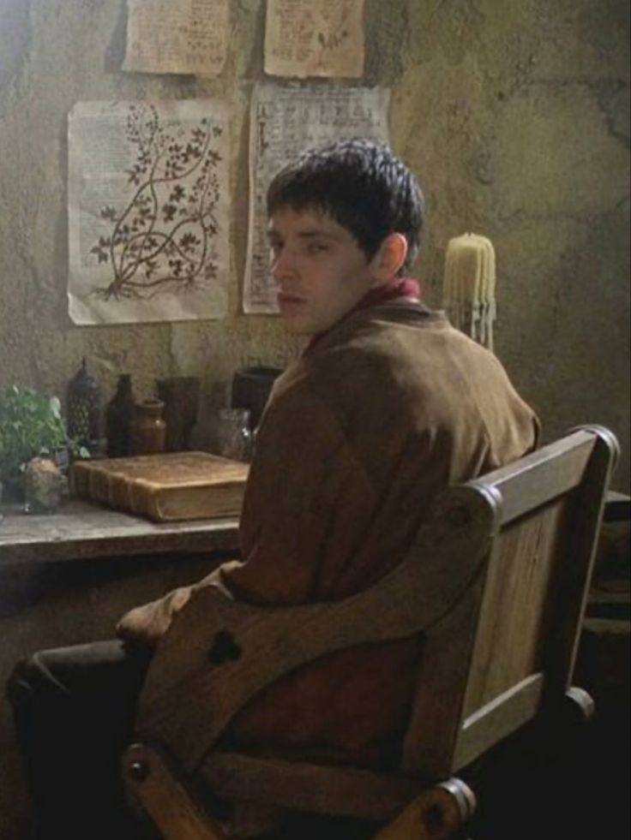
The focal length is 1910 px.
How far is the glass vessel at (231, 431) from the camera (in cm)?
370.3
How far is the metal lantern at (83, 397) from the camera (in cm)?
365.0
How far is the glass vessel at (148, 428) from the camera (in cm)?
367.4
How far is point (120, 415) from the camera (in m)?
3.707
